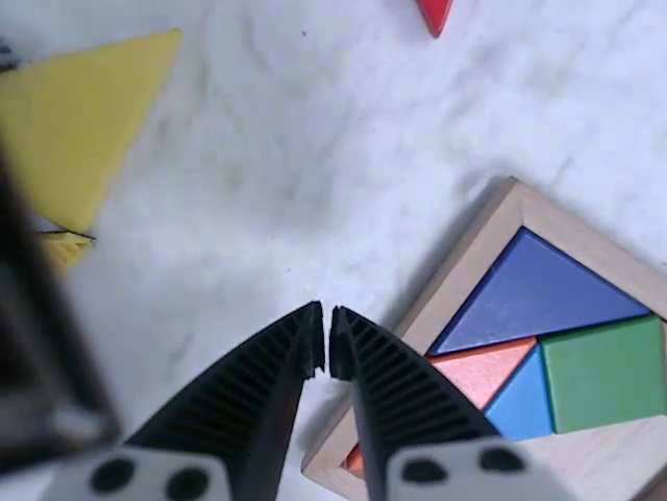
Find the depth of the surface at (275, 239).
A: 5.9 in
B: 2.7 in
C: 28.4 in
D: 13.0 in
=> A
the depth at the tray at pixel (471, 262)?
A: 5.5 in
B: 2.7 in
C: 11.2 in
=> A
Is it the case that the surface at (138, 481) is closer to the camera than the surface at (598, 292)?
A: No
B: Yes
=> B
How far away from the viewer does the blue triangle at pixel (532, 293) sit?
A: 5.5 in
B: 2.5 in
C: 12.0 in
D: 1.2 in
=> A
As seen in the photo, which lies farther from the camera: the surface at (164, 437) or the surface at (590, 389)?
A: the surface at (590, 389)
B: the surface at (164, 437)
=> A
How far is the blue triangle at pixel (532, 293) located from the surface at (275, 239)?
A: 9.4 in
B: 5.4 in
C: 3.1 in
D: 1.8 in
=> C
